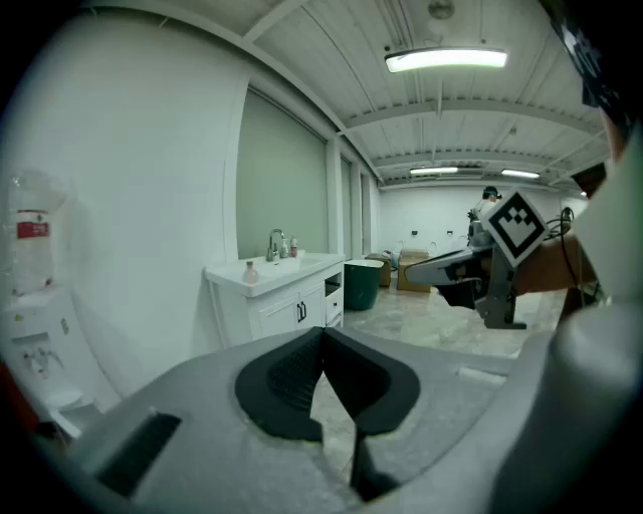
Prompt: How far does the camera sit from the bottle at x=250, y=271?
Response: About 0.67 metres.

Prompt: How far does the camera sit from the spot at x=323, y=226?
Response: About 2.19 metres.

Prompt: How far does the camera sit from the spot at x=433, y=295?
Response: About 2.14 metres.

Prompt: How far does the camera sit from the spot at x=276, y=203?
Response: About 1.45 metres.

